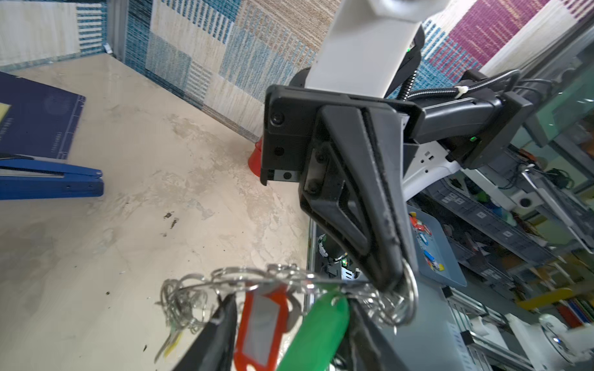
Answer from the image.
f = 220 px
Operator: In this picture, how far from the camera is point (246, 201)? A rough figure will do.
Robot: 21 inches
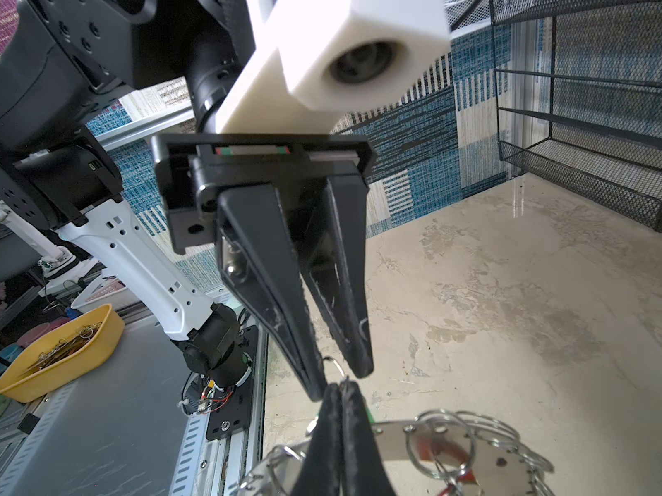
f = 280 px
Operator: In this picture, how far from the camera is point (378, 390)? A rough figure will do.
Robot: 16 inches
